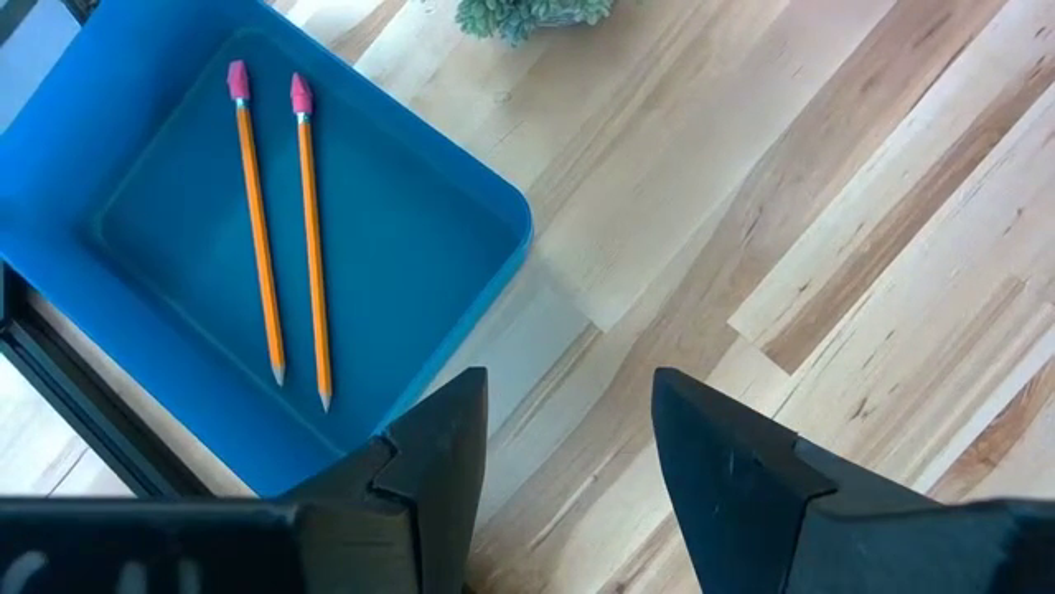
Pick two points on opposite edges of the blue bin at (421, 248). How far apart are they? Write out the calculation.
Physical span ≈ 25.7 cm
Edges: (45, 80), (433, 376)
Apparent span = √((433 - 45)² + (376 - 80)²) = 488 px
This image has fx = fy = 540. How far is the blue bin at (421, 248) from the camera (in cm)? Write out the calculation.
Distance = focal length × physical span / apparent span = 540 × 25.7 / 488 = 28.4 cm
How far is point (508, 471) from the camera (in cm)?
30.4
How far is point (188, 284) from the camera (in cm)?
33.3
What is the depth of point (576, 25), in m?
0.31
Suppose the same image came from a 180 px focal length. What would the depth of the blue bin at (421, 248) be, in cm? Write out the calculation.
Distance = focal length × physical span / apparent span = 180 × 25.7 / 488 = 9.5 cm
